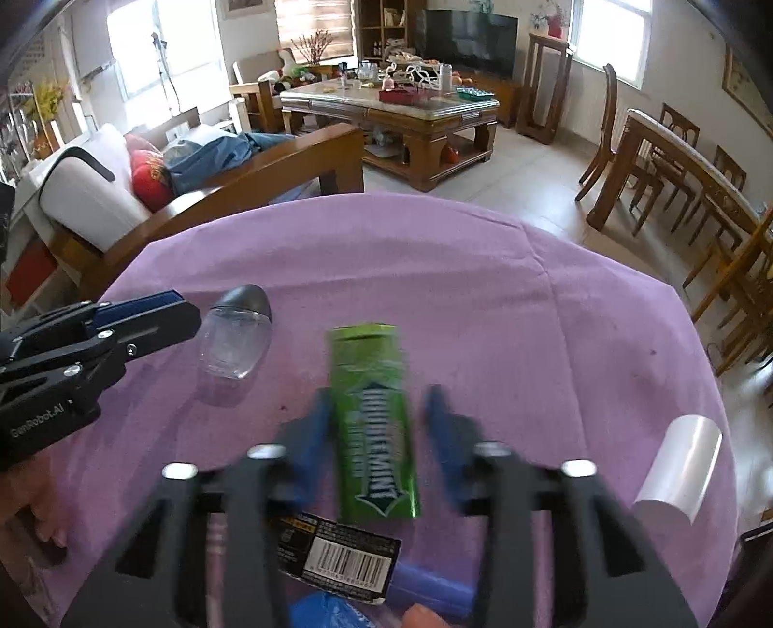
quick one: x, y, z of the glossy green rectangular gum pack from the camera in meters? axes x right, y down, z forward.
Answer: [-0.002, 0.035, 0.100]
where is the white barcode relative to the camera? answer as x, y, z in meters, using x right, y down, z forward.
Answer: [-0.015, 0.080, 0.082]
